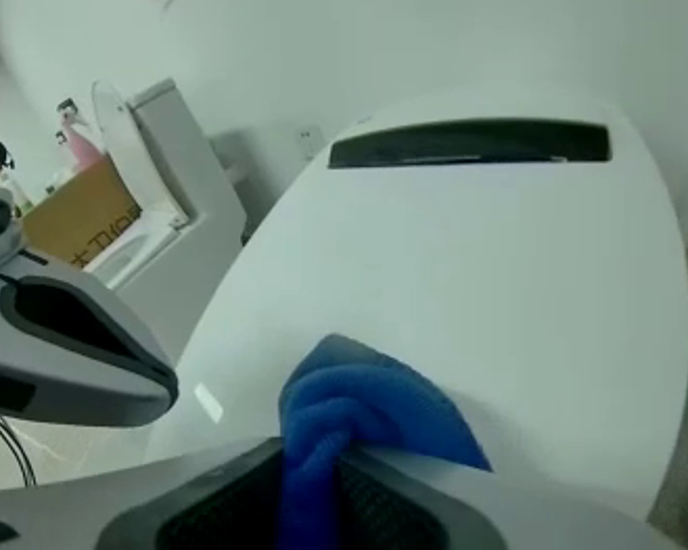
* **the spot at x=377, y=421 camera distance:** 10.0 centimetres
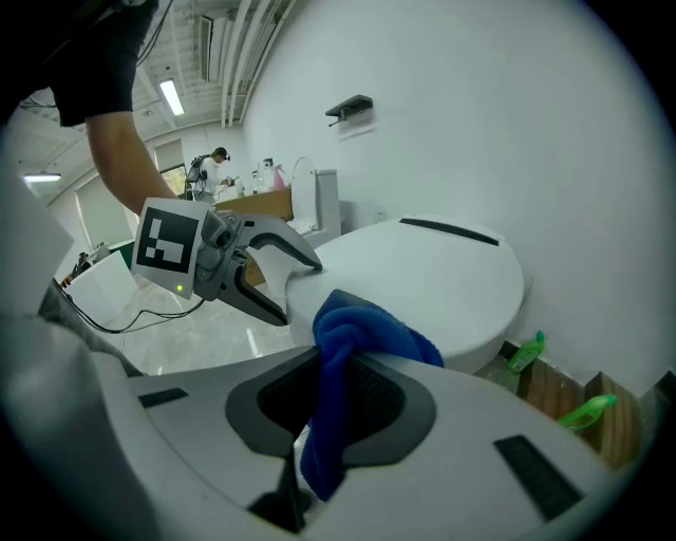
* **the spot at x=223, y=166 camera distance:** 307.3 centimetres
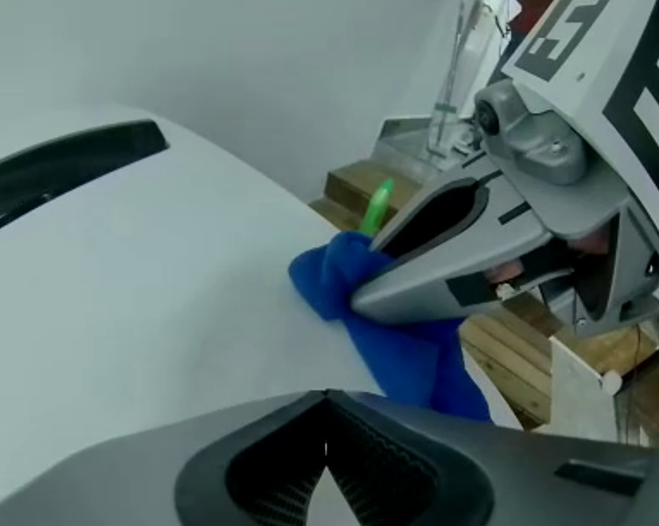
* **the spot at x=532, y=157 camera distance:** 8.3 centimetres
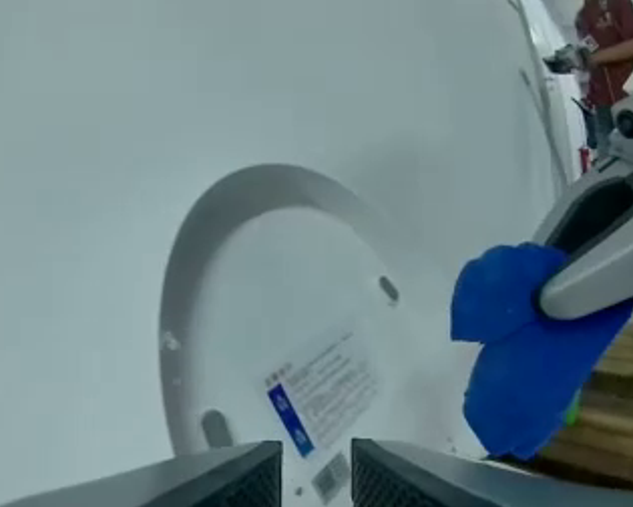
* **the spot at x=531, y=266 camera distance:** 14.4 centimetres
